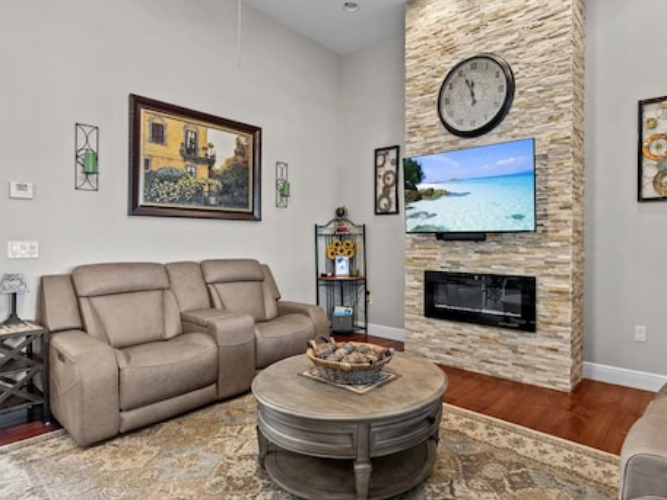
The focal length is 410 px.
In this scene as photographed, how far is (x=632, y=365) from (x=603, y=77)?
2.34m

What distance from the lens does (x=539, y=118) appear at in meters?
3.13

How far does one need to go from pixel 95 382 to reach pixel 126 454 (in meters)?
0.42

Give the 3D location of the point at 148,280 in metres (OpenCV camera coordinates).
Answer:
(-1.41, 0.24, 3.40)

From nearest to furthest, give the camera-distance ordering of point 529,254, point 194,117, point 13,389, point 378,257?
1. point 13,389
2. point 529,254
3. point 194,117
4. point 378,257

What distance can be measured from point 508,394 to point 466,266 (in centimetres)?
115

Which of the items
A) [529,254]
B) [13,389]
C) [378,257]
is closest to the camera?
[13,389]

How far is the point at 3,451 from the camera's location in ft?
8.18

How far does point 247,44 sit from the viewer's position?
4.30 meters

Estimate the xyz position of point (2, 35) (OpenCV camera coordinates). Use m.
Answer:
(-2.14, -1.41, 2.97)

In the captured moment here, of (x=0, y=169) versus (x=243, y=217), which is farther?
(x=243, y=217)

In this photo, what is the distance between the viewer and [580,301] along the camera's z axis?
3171 mm

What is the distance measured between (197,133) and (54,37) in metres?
1.15

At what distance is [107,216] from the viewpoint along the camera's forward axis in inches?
136

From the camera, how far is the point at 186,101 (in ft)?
12.7

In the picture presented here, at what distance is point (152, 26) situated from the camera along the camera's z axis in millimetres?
3657

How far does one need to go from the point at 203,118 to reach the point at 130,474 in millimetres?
2930

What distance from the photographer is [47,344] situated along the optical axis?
2827 mm

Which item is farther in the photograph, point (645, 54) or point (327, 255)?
point (327, 255)

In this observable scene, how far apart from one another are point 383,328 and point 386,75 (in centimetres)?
299

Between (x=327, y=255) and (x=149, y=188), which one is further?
(x=327, y=255)

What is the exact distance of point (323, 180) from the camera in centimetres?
511

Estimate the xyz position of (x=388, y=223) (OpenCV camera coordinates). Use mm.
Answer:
(674, -310, 4774)
